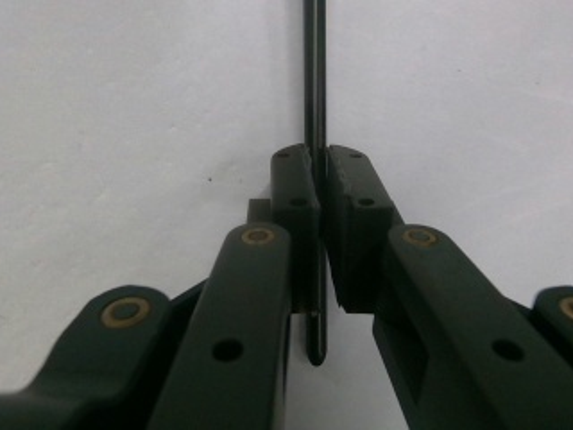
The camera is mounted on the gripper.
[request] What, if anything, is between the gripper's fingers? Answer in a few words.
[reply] A thin black rod
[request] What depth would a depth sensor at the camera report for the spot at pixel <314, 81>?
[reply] Roughly 0.106 m.
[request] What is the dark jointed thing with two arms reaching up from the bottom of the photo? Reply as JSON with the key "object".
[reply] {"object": "robot gripper"}
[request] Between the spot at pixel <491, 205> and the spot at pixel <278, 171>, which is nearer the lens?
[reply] The spot at pixel <278, 171>.
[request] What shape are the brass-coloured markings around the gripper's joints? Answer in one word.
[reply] Rings
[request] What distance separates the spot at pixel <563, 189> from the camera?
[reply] Roughly 0.120 m.
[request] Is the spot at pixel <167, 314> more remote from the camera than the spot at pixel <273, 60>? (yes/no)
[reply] No.
